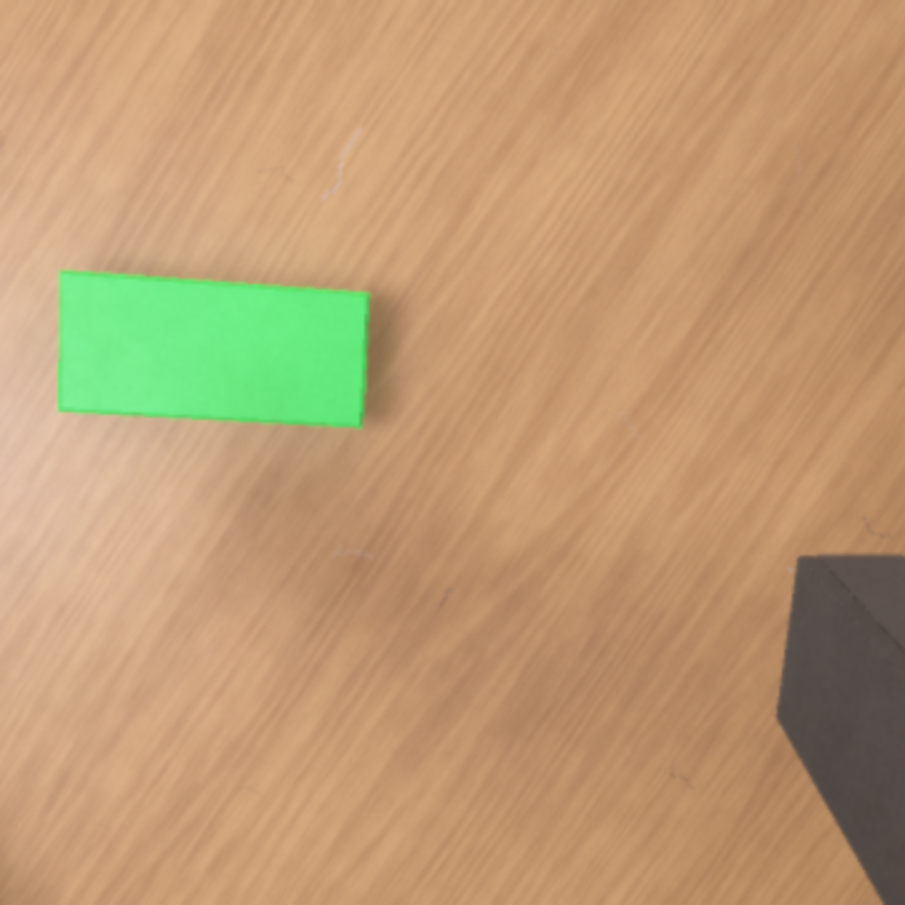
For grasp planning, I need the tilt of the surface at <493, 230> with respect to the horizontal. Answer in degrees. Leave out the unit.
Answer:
0
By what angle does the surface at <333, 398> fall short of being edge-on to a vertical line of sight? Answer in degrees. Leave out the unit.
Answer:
90
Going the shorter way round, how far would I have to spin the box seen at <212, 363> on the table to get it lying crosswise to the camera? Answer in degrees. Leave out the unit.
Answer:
4
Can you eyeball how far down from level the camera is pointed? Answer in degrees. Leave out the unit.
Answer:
80
